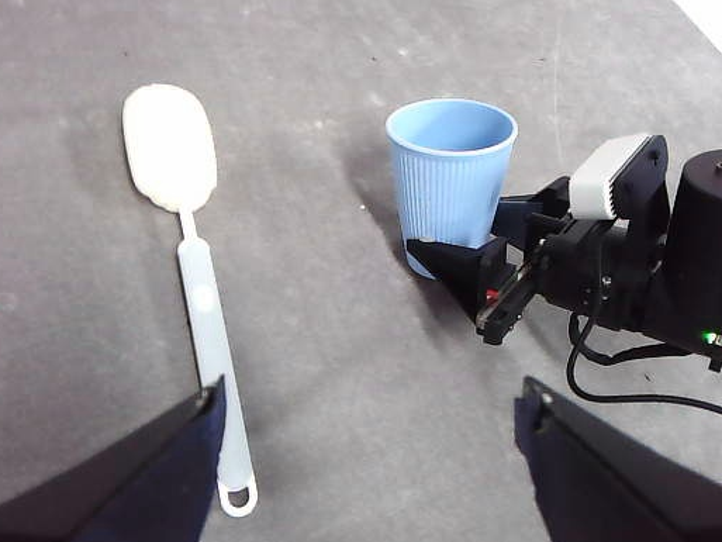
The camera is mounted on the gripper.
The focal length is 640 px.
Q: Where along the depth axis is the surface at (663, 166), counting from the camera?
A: 34.4 centimeters
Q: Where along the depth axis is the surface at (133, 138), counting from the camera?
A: 41.3 centimeters
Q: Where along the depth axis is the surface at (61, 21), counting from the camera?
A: 50.0 centimeters
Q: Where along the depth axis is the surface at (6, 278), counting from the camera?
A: 36.8 centimeters
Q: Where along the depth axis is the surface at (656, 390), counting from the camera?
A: 49.6 centimeters
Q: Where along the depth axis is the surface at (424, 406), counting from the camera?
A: 41.5 centimeters
